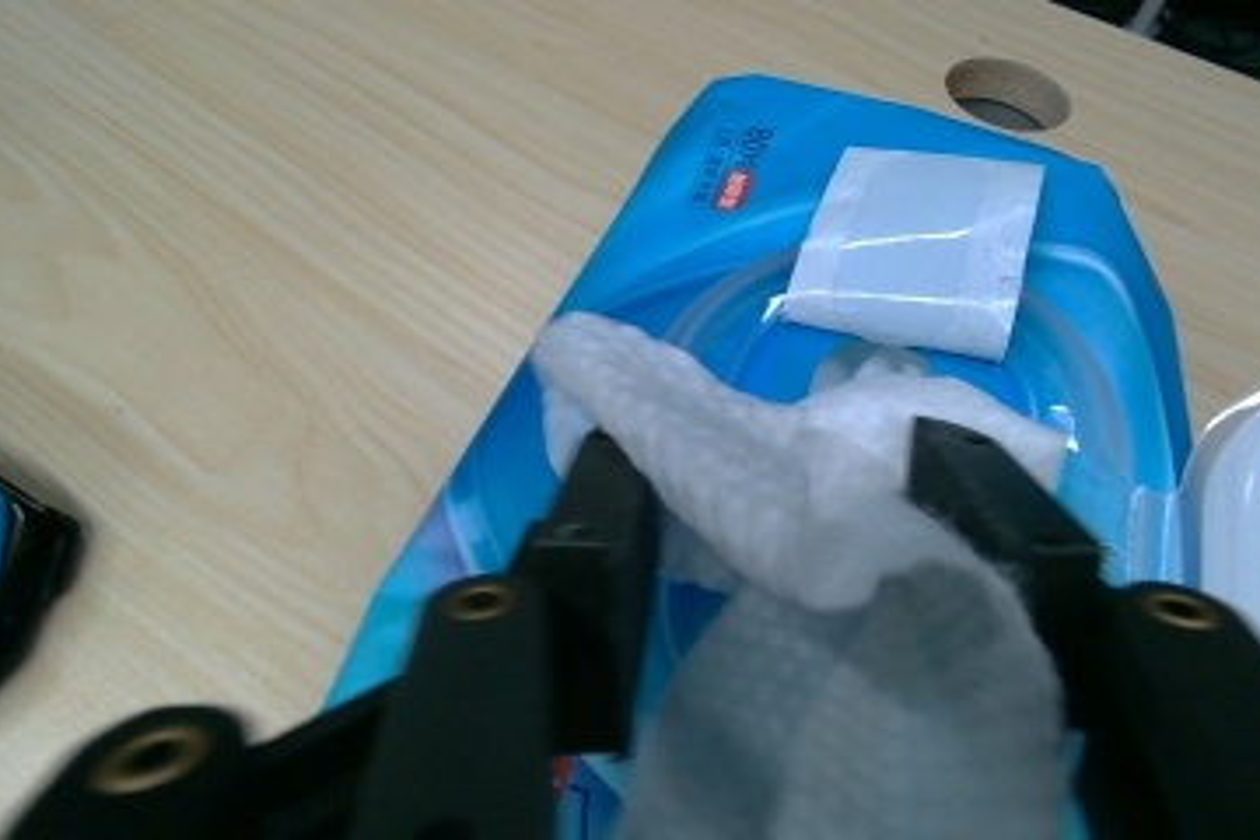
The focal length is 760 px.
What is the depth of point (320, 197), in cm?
23.7
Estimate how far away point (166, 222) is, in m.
0.226
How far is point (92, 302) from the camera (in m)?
0.208
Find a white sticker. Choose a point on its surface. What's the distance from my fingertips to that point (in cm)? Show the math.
Where the fingertips would meet: at (766, 464), depth ≈ 11.2 cm
White sticker: at (918, 246), depth ≈ 13.4 cm
Forward = object depth − fingertip depth = 13.4 − 11.2 = 2.2 cm
Right of the fingertips ≈ 2.9 cm
Down from the fingertips ≈ -3.7 cm
Straight-line distance = √(forward² + right² + down²) = √(2.2² + 2.9² + (-3.7)²) = 5.2 cm
